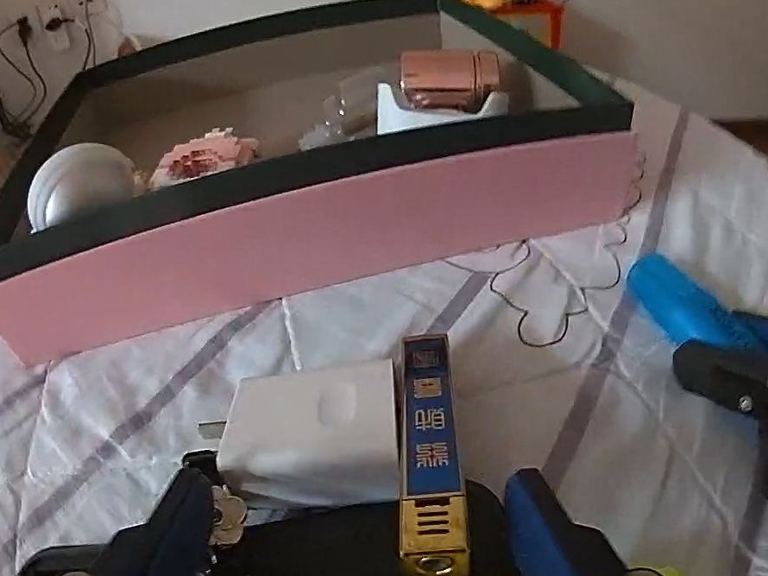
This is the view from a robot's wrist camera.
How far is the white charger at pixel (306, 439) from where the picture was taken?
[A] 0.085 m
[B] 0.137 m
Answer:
[B]
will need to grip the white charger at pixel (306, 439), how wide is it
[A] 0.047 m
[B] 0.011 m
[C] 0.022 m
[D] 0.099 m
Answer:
[A]
